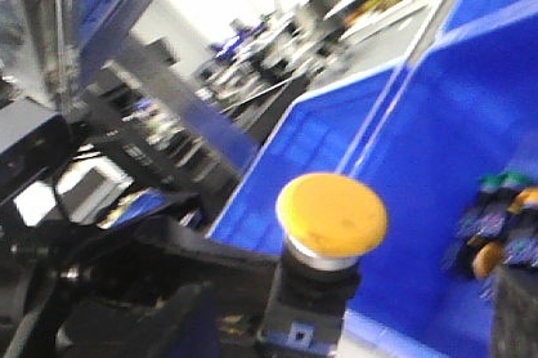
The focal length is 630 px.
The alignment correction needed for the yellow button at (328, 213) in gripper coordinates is 0.6 cm to the left and 2.0 cm down.
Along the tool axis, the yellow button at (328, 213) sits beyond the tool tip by 8.7 cm.
